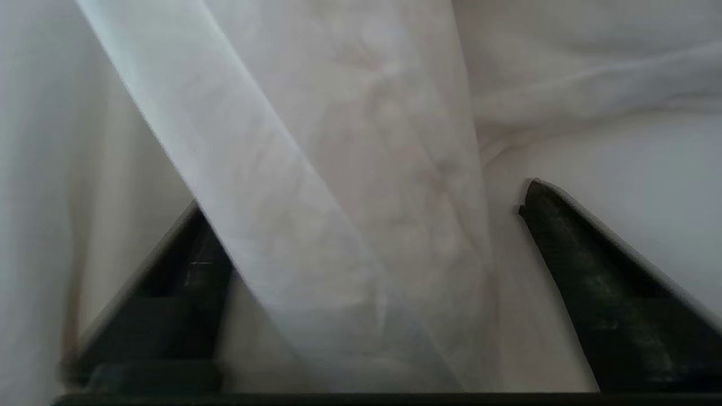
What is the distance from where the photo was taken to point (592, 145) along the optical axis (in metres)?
0.144

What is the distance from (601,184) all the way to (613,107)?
29 mm

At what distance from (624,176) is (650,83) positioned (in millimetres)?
35

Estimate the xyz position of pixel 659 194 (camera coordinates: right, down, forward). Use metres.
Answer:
(0.114, -0.004, 0.138)

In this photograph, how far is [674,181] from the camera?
0.448ft

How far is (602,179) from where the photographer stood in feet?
0.467

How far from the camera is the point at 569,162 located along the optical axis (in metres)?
0.144

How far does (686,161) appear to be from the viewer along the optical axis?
136mm

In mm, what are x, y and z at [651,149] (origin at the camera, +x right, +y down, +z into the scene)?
(112, -22, 139)

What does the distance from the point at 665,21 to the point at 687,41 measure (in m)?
0.012

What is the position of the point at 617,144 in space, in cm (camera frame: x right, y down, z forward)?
(10.1, -2.4, 14.2)

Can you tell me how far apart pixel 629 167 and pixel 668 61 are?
38 mm

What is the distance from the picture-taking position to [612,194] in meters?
0.141

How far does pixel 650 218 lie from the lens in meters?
0.139

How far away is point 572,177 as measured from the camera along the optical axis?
0.473 feet

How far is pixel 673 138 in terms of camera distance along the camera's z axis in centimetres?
13.7
